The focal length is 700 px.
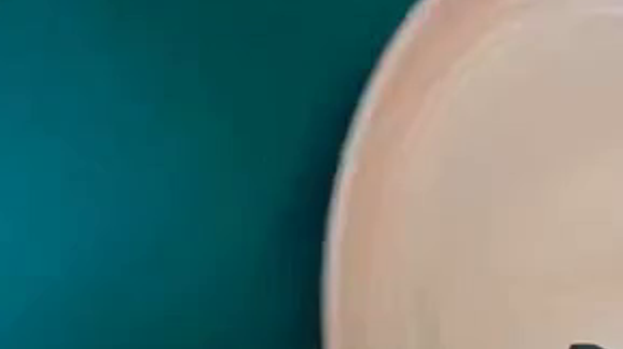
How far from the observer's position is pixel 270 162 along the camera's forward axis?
0.199 meters

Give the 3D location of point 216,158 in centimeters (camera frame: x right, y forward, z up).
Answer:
(-2.5, 19.6, 0.4)

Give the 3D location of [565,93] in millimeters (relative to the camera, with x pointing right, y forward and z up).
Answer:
(78, 213, 25)

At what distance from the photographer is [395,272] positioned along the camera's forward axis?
0.180m

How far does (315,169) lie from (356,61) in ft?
0.117

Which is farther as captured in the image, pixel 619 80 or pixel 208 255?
pixel 619 80

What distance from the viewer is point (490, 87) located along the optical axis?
0.662 feet

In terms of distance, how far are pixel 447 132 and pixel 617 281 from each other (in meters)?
0.073

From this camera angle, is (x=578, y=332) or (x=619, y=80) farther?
(x=619, y=80)

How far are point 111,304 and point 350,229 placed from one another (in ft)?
0.210

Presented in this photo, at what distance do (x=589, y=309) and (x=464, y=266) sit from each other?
0.045 m

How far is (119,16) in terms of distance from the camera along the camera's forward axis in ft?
0.649

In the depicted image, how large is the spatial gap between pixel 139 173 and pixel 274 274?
4.5 cm

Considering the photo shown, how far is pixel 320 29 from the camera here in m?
0.211

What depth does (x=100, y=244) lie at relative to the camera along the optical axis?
0.183 meters

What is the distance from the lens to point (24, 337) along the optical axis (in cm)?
17.3

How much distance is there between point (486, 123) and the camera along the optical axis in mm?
201

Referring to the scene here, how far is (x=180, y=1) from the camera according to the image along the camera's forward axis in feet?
0.667

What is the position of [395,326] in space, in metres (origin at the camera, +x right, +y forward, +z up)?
(0.022, 0.176, -0.039)

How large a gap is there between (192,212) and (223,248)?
0.013 metres
